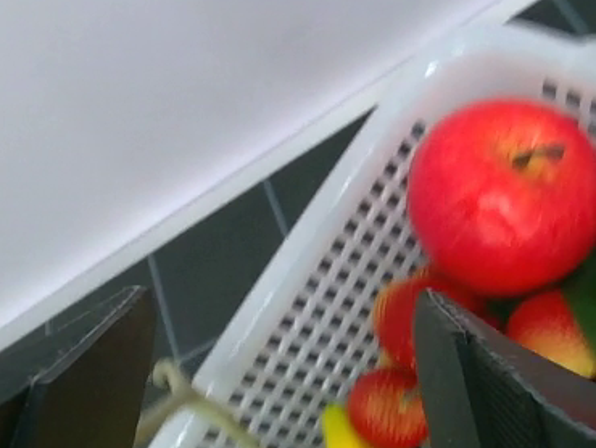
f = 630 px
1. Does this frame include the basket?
Yes
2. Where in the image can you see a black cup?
No black cup in view
